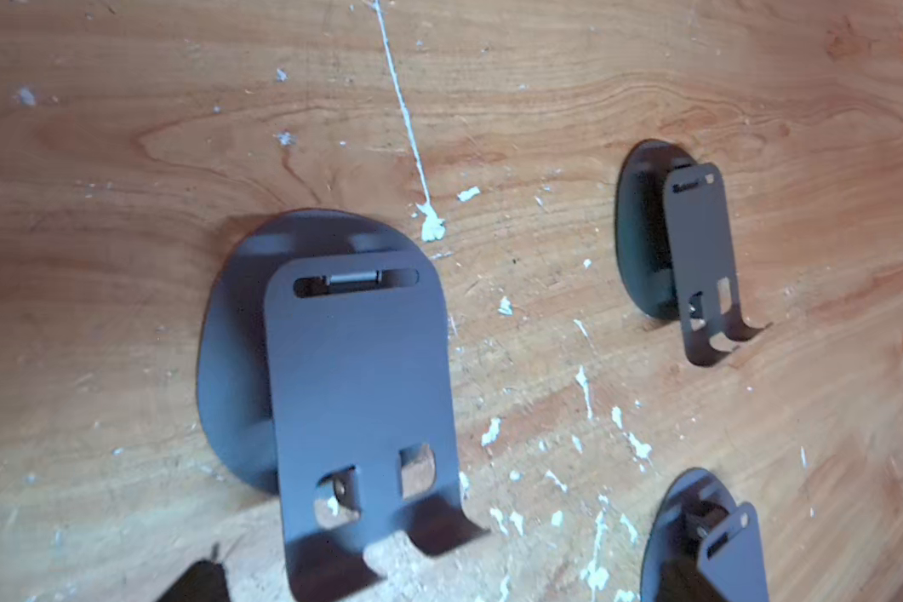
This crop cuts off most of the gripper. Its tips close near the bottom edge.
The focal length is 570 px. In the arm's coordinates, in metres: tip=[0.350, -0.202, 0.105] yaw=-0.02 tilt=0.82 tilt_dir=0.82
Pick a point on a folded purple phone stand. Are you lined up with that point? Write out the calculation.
Folded purple phone stand: pixel (356, 388)
Going straight down, the gripper lands at: (290, 494)
Offset right in the picture ~ 0.020 m
Offset up in the picture ~ 0.024 m
Picture right, in the arm's axes = (cos(yaw), sin(yaw)) = (cos(-0.02), sin(-0.02)) = (1.000, -0.020)
Picture up, in the arm's axes = (-sin(yaw), cos(yaw)) = (0.020, 1.000)
Move = offset right * picture right + offset up * picture up = 0.020 * (1.000, -0.020) + 0.024 * (0.020, 1.000) = (0.020, 0.024) m
New position = tip + move = (0.350, -0.202) + (0.020, 0.024) = (0.370, -0.178) m
Length of the move = sqrt(0.020**2 + 0.024**2) = 0.031 m
Lined up (within 0.02 m)? 0.031 >= 0.02, so no
